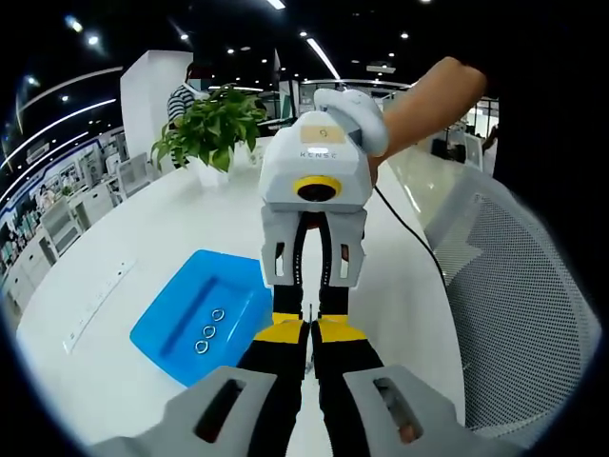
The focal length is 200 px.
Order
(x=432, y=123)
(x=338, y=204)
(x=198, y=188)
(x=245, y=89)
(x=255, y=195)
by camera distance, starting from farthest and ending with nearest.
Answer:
(x=245, y=89) → (x=198, y=188) → (x=255, y=195) → (x=432, y=123) → (x=338, y=204)

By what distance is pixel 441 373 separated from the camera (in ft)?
0.45

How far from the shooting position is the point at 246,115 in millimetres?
533

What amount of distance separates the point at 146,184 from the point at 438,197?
12.755ft

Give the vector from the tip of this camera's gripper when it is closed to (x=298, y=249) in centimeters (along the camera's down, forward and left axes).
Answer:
(-4.2, 4.6, 1.2)

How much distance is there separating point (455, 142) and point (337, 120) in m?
5.65

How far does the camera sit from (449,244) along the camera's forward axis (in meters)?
0.31

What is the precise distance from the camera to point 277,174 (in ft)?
0.34

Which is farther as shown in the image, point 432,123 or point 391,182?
point 391,182

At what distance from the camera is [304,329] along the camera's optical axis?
101mm

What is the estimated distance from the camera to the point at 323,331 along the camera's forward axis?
9.3cm

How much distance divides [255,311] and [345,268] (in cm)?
12.3

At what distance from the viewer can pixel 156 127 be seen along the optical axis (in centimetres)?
205.0

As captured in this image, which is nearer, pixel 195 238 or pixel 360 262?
pixel 360 262

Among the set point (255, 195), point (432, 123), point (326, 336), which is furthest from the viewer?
point (255, 195)

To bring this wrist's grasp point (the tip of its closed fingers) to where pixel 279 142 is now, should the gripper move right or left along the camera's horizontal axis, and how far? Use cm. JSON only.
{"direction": "left", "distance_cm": 1.9}

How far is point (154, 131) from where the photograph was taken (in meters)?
2.05

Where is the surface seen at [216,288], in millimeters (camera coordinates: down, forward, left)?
(87, 263, 135)

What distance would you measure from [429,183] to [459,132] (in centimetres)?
259.2

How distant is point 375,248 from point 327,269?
0.20m

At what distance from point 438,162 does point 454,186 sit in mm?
4967

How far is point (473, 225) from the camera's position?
0.868 ft

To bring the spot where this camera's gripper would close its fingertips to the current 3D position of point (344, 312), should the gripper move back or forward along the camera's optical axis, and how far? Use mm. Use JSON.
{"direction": "forward", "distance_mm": 29}

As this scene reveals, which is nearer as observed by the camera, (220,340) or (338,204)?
(338,204)

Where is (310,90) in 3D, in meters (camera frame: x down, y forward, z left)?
(-4.298, 5.178, -0.068)

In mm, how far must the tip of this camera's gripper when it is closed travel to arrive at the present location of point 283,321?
38

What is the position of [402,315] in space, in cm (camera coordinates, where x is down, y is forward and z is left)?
(10.8, 21.5, -11.7)
